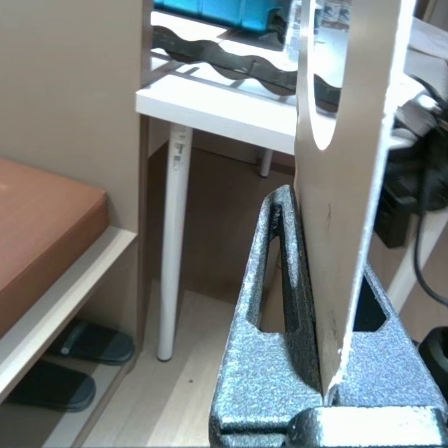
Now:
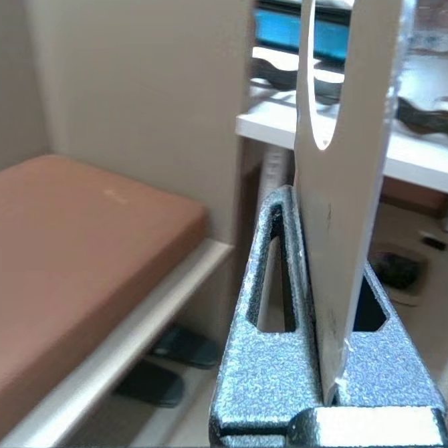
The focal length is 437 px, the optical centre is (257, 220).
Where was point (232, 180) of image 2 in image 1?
[134, 163]
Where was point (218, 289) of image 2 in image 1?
[127, 280]
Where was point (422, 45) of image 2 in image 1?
[335, 17]
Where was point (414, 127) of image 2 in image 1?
[326, 105]
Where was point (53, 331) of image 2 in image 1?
out of view
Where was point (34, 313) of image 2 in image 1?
out of view
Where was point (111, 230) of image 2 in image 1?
out of view
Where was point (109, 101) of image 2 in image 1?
out of view
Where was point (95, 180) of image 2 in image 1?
out of view
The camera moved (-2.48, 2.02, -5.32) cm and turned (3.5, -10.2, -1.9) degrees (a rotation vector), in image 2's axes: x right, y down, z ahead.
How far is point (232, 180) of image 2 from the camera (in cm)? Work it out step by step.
Same point in image 1: (134, 163)
Lens distortion: small
With the camera's turn undone = (134, 163) rotated by (-3.5, 10.2, 1.9) degrees = (217, 189)
Parallax in x = 217 - 232 = -15 px
Pixels from centre = 217 - 257 = -40 px
Depth = (focal length * move right - pixels from centre * move ahead) / parallax = (437 * (-2.48) - (-40) * (-5.32)) / (-15) = (-1083.76 - 212.8) / (-15) = -1296.56 / (-15) = 86.4 cm
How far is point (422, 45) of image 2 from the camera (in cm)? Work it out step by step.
Same point in image 1: (335, 17)
Lens distortion: small
With the camera's turn undone = (335, 17) rotated by (-3.5, 10.2, 1.9) degrees = (422, 43)
Parallax in y = 43 - 45 = -2 px, too small to triangulate
Estimated depth: about 140.4 cm
